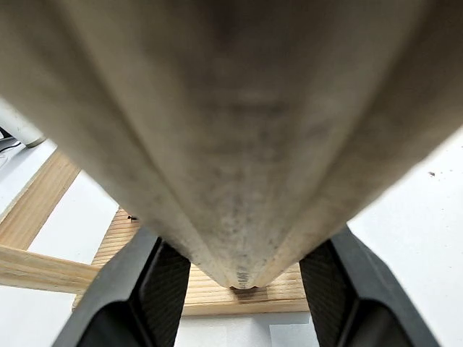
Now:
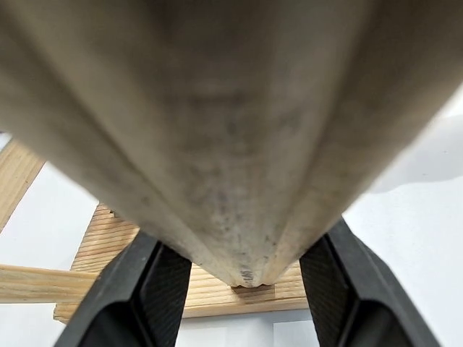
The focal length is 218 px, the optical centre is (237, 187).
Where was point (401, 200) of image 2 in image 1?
hidden
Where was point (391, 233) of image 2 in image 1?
hidden
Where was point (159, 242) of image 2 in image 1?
on the gripper
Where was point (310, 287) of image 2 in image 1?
on the gripper
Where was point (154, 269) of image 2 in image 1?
on the gripper
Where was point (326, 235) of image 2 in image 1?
on the gripper
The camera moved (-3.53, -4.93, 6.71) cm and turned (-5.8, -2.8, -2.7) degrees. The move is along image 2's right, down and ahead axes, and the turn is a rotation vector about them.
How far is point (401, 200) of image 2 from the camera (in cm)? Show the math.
In image 1: hidden, so can't triangulate
Depth ≈ 19.9 cm
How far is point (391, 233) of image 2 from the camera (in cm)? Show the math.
In image 1: hidden, so can't triangulate
Depth ≈ 18.4 cm
